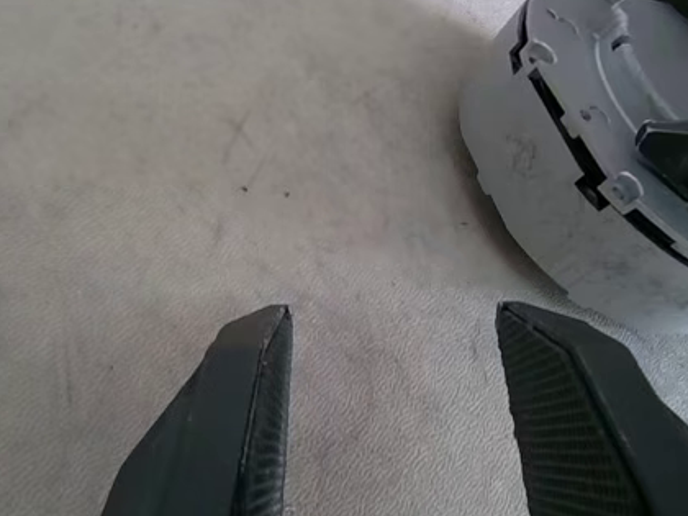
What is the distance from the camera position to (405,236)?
0.14m

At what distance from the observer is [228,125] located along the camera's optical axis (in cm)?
13.4

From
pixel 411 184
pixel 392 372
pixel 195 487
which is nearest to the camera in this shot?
pixel 195 487

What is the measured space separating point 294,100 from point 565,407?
0.311 feet

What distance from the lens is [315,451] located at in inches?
4.25

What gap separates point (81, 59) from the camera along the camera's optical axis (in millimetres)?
127

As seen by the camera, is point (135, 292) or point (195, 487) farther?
point (135, 292)

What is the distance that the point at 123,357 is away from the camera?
0.10 metres

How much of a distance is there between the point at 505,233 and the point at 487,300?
0.074ft

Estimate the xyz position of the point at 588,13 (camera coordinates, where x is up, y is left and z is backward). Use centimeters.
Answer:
(5.8, -5.8, -15.5)

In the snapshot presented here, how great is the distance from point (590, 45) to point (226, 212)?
92 mm

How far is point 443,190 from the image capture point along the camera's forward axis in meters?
0.15

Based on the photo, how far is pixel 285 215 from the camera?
0.424 feet

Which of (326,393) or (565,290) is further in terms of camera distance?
(565,290)

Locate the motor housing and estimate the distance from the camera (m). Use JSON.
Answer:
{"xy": [618, 148], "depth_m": 0.131}

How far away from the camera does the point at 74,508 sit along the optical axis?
0.09 meters

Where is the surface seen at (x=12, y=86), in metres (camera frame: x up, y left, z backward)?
(0.032, 0.062, -0.117)
